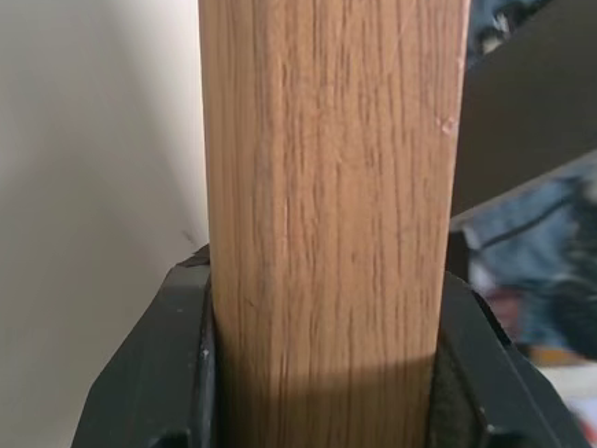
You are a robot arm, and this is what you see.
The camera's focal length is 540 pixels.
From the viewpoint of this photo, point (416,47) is 6.1 cm away.
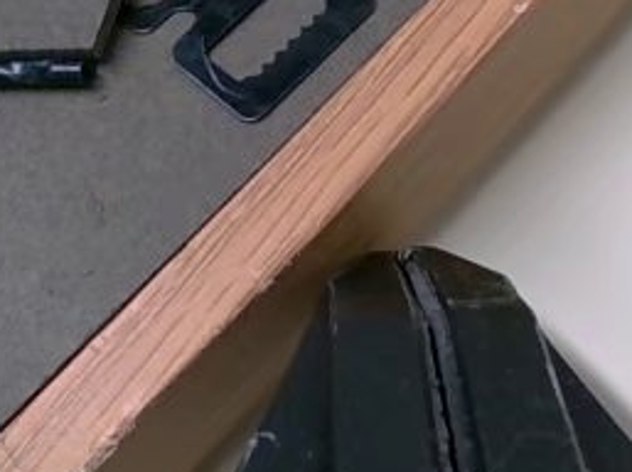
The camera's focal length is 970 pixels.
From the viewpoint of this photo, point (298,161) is 9.5 cm away.
